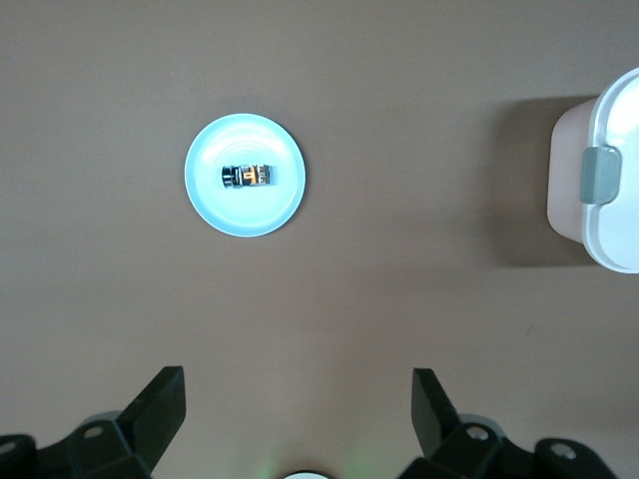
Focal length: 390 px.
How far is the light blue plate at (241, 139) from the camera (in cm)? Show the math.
Real size ≈ 18.6 cm
Opposite edges: (245, 114), (245, 237)
Apparent size = 237 - 114 = 123 px
Distance = focal length · real size / apparent size = 390 · 18.6 / 123 = 59.0 cm
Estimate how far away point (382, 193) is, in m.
0.604
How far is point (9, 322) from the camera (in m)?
0.664
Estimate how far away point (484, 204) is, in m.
0.602
